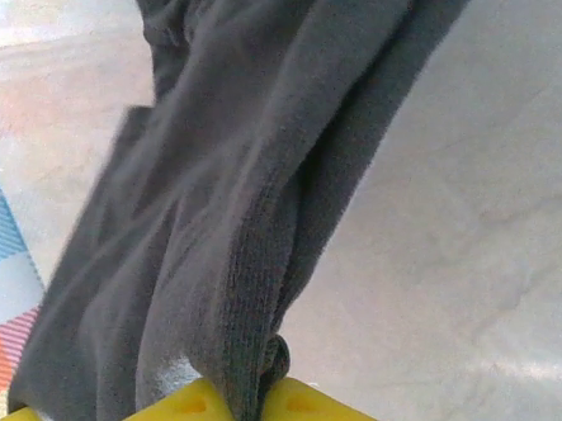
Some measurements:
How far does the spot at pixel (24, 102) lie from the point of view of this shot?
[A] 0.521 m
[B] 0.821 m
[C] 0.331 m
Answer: [A] 0.521 m
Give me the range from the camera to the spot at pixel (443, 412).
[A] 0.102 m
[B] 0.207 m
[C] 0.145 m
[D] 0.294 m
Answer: [D] 0.294 m
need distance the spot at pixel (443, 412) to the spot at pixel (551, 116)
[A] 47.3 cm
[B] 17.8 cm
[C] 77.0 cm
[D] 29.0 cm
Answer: [B] 17.8 cm
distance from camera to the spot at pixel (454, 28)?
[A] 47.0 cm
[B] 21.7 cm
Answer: [B] 21.7 cm
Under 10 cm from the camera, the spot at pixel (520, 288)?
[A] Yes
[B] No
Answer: [B] No
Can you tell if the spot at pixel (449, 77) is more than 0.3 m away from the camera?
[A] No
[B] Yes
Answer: [A] No
